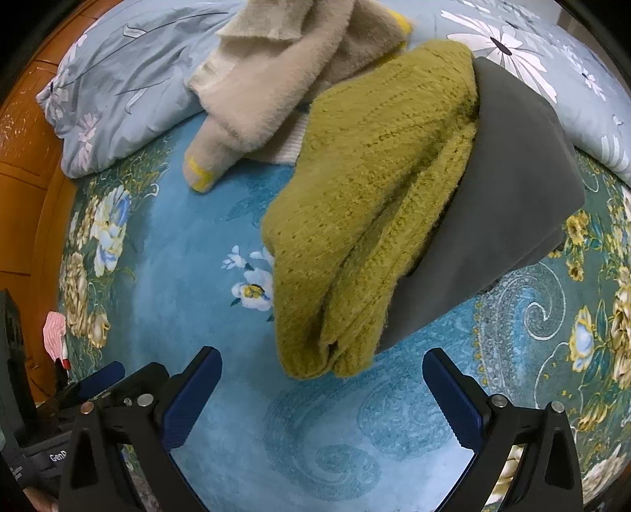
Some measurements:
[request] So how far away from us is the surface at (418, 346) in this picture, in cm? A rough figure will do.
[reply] It's about 22 cm away.
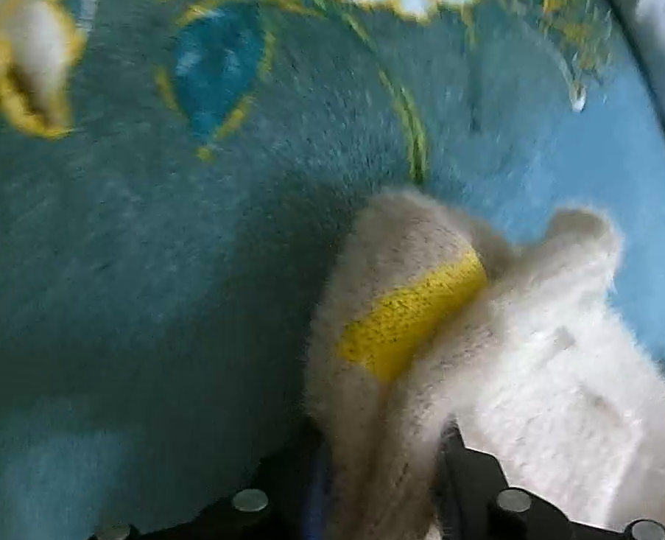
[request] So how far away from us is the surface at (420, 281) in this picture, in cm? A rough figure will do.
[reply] It's about 11 cm away.
